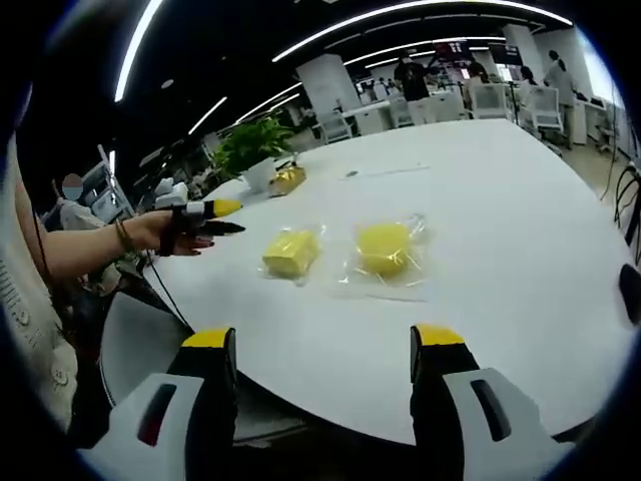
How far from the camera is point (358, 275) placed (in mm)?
312

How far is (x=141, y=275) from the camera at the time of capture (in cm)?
88.9

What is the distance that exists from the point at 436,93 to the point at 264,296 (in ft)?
10.51

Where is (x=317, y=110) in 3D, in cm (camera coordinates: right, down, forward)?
(-9.8, -311.9, 453.7)

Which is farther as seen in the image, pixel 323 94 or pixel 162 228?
pixel 323 94

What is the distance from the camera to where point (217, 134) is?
4.71m

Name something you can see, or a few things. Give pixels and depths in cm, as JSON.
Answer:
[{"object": "round block", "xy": [384, 248], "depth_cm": 28.1}, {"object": "square block", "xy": [289, 252], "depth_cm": 35.8}]

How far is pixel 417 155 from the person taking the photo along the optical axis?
23.23 inches

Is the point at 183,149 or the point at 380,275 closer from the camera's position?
the point at 380,275

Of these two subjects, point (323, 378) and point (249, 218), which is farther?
point (249, 218)

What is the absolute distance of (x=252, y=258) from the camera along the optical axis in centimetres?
48.2

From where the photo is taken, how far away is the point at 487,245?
9.45 inches

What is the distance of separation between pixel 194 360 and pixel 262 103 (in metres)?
5.81

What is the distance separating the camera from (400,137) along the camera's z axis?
2.743 feet

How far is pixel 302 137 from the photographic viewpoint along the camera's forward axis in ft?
15.30

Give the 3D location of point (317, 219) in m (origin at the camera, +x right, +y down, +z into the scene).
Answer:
(-0.009, -0.042, 0.501)

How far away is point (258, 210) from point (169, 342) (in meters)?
0.54

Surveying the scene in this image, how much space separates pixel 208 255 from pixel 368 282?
0.55 meters
